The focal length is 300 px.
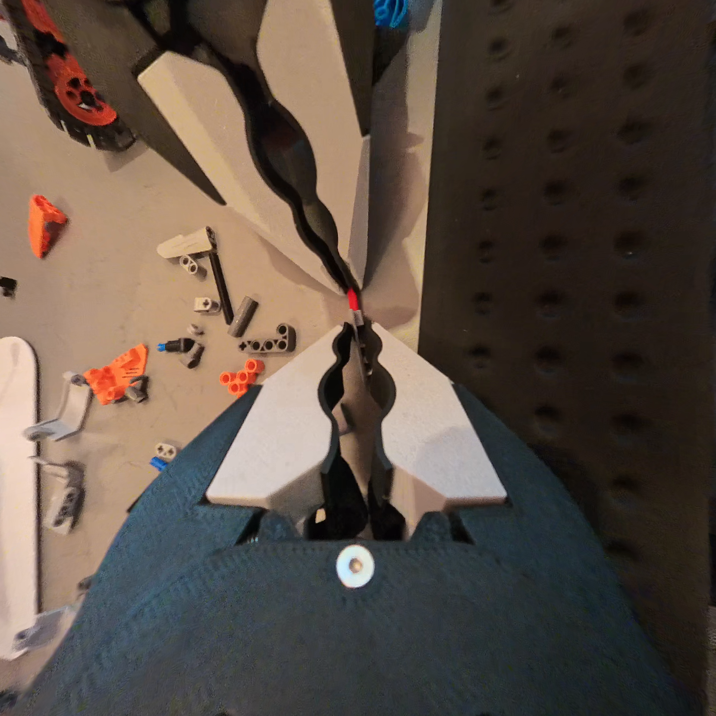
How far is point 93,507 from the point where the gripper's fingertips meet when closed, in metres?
0.214

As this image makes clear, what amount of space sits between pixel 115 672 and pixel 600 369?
0.141m

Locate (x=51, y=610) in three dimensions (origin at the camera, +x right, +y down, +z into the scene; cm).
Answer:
(-20.7, 17.0, 20.3)

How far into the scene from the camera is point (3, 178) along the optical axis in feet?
0.836

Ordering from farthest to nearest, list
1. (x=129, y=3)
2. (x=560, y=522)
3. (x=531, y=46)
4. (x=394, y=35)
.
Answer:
(x=394, y=35) → (x=531, y=46) → (x=129, y=3) → (x=560, y=522)

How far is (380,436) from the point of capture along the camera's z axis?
7.7 cm

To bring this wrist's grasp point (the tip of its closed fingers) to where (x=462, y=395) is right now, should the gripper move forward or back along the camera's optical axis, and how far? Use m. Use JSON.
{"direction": "back", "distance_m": 0.061}

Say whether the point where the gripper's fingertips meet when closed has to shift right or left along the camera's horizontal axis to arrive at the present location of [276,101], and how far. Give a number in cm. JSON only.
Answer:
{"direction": "left", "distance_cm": 2.6}

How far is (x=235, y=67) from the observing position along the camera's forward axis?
10.3cm

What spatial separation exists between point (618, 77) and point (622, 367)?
10.9cm

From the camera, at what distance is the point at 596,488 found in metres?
0.105

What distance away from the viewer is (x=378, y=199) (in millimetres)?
158

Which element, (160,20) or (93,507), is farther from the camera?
(93,507)

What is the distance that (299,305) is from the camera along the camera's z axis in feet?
0.547

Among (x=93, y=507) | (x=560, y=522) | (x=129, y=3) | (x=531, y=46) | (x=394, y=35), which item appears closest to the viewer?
(x=560, y=522)

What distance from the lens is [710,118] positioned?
0.341ft

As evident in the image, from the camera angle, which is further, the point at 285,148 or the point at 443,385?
the point at 285,148

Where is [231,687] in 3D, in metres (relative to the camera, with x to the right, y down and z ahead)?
(-0.016, 0.042, 0.038)

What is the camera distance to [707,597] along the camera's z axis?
0.310ft

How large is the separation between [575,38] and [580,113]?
0.032m

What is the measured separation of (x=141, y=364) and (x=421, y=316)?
18.0 cm

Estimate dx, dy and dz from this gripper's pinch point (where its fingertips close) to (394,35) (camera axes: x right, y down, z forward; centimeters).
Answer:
(1.9, -15.2, 0.4)

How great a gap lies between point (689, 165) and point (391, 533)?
17.9cm

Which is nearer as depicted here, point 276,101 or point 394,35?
point 276,101

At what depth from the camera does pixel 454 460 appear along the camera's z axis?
0.071 meters

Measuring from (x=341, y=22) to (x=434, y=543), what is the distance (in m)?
0.135

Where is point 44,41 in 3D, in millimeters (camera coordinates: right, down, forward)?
(-179, -181, 172)
